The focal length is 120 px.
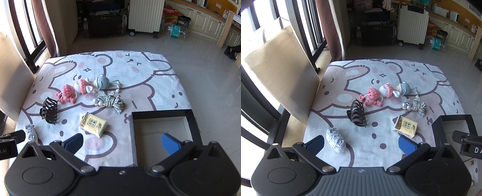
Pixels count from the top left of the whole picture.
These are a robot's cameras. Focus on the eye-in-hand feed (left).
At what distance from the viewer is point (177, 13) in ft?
3.859

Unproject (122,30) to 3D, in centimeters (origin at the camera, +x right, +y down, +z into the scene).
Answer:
(1.2, -69.0, 109.0)

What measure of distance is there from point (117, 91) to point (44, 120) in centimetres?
29.4

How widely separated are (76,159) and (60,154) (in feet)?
0.040

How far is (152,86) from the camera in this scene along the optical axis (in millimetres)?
472

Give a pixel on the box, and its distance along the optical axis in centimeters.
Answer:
[161, 114], 33.7 centimeters

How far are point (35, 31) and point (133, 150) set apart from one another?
941 mm

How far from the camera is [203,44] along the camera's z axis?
50.91 inches

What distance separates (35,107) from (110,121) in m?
0.318

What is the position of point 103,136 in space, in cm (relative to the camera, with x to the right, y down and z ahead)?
(-5.1, 11.4, 34.1)

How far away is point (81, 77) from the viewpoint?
0.498 m

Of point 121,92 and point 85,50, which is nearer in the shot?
point 121,92

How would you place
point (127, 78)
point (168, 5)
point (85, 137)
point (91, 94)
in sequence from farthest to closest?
point (168, 5), point (127, 78), point (91, 94), point (85, 137)

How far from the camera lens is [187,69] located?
84.6 centimetres

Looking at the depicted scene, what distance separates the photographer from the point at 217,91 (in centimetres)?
71.5

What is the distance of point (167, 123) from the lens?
0.367m

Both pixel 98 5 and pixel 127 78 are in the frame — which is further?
pixel 98 5

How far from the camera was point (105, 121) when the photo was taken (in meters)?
0.347
